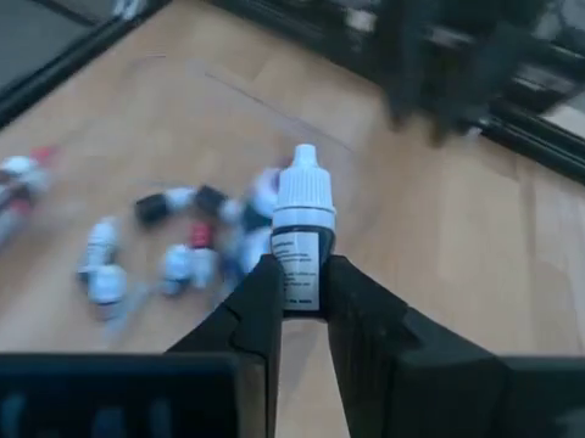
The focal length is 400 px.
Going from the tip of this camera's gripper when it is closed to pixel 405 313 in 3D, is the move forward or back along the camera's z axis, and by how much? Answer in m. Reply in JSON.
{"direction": "back", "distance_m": 0.033}

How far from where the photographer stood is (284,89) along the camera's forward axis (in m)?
0.44

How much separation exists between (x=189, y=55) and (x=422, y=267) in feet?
1.05

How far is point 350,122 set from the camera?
442 mm

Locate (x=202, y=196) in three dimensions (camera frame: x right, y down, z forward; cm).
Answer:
(-7.0, -1.8, 30.2)

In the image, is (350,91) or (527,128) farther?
(527,128)

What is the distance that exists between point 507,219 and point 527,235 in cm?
2.4

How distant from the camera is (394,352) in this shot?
63 millimetres

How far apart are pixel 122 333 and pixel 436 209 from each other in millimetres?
309

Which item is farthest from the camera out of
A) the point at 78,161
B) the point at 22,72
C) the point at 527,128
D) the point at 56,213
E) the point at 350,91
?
the point at 527,128

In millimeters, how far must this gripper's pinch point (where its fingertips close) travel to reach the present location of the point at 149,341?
170

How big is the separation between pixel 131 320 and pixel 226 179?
143 millimetres

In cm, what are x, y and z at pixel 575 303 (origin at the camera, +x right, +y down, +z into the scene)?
(26.6, 8.0, 39.1)

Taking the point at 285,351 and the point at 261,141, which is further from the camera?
the point at 261,141

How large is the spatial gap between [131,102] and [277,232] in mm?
305

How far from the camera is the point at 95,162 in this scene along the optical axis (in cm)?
30.2

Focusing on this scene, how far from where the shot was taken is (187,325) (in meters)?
0.25

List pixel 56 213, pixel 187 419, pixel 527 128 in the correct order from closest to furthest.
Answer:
pixel 187 419 → pixel 56 213 → pixel 527 128

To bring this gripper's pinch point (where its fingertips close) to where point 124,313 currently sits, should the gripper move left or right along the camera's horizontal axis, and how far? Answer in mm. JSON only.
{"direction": "left", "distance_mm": 109}

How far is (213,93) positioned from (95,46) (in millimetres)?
124

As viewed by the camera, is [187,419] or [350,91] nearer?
[187,419]

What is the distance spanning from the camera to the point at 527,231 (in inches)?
16.96

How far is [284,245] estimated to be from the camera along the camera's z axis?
10.3 cm

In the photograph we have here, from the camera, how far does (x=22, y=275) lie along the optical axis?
0.23m

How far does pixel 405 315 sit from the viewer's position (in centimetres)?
7.5

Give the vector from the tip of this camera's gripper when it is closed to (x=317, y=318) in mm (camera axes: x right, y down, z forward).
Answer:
(4, 7, -10)

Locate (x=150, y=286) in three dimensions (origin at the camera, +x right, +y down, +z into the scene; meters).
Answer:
(-0.096, 0.045, 0.260)
